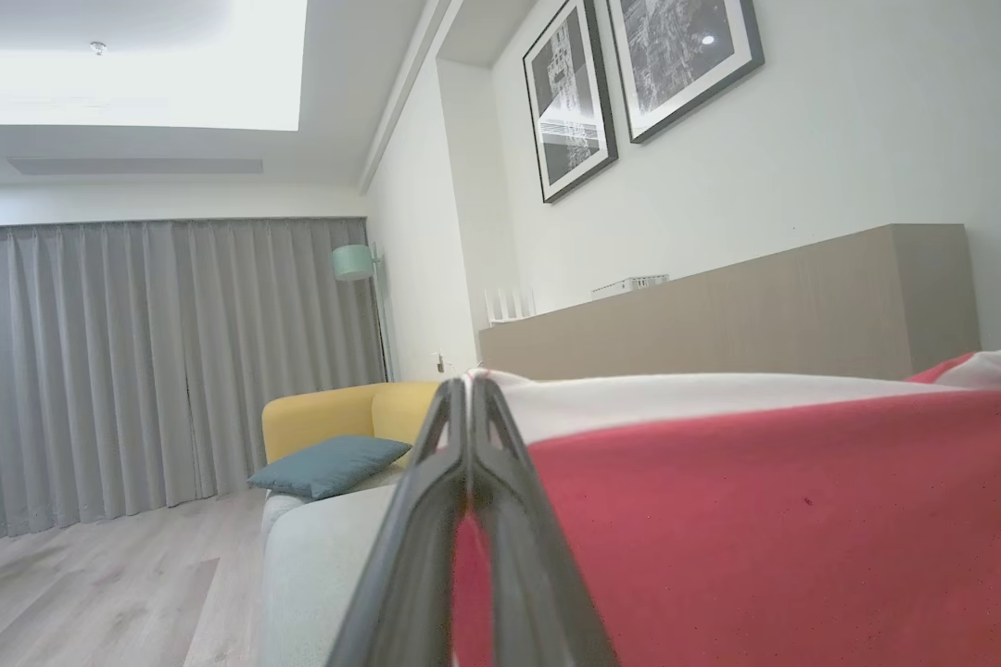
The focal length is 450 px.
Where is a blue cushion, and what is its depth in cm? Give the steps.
Pixel: (332, 463)
Endpoints: (272, 491), (399, 441)
Apparent size = sqrt((399 - 272)^2 + (491 - 441)^2) = 136 px
True size ≈ 51.2 cm
Distance = focal length * true size / apparent size = 450 * 51.2 / 136 = 169.4 cm
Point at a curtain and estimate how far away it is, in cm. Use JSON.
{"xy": [150, 371], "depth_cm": 318.7}
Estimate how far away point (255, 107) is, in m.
2.611
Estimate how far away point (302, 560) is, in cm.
104.6
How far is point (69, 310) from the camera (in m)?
3.023
